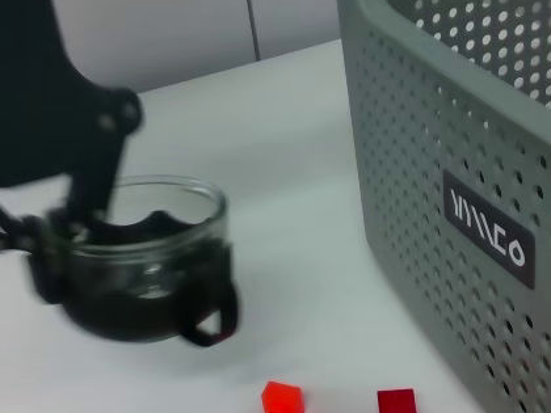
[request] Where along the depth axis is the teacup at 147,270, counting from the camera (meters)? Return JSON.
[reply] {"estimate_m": 0.30}
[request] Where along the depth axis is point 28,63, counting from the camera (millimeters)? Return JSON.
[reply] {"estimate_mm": 273}
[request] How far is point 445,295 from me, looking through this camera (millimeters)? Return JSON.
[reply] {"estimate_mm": 328}
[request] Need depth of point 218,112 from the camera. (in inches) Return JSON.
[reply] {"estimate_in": 24}
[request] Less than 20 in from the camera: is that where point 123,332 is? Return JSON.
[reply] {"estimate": true}
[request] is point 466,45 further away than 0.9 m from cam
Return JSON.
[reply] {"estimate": false}
